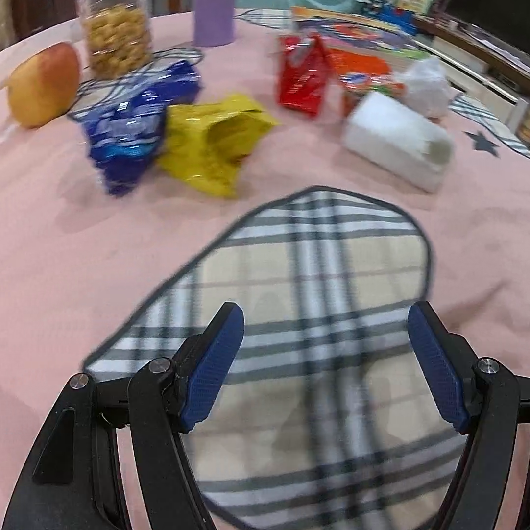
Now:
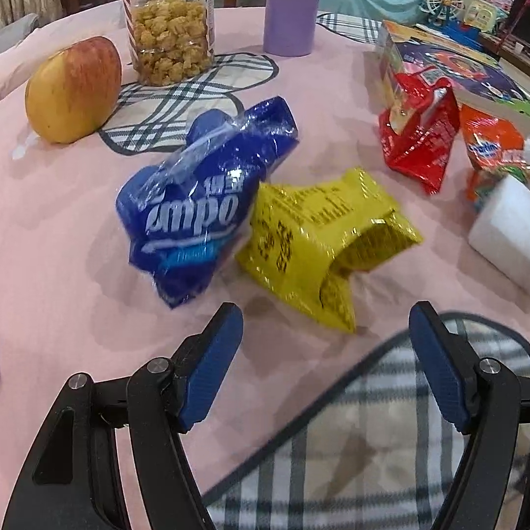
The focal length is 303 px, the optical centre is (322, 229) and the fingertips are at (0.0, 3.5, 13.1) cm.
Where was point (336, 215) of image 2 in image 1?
[212, 112]
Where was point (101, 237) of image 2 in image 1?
[68, 172]
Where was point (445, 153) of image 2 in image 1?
[320, 86]
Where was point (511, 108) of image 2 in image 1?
[396, 54]
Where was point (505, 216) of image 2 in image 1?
[365, 115]
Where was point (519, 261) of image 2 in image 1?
[383, 147]
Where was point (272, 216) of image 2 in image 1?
[177, 122]
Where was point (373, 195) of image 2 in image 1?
[241, 101]
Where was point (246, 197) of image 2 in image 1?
[164, 117]
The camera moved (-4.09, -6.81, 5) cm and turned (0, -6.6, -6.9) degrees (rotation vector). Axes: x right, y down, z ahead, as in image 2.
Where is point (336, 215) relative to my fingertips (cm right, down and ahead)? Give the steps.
Match in image 1: (212, 112)
Lens distortion: too large to triangulate
Depth by eye ~ 11.5 cm
Right of the camera = (x - centre x) * depth / focal length = (336 - 322) * 11.5 / 303 = 0.5 cm
Down from the camera = (y - centre y) * depth / focal length = (215 - 229) * 11.5 / 303 = -0.5 cm
Offset = (right, down, depth) - fingertips = (0.5, -0.5, 11.5) - (0.0, 3.5, 13.1) = (0.5, -4.0, -1.6) cm
Between the fingers? no
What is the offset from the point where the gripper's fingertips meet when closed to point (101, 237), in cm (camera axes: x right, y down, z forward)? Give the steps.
Match in image 1: (68, 172)
Lens distortion: too large to triangulate
Depth by eye ~ 13.5 cm
Right of the camera ~ -12.2 cm
Down from the camera ~ 0.5 cm
Offset = (right, down, depth) - fingertips = (-12.2, 0.5, 13.5) - (0.0, 3.5, 13.1) = (-12.2, -3.0, 0.4) cm
Between the fingers? no
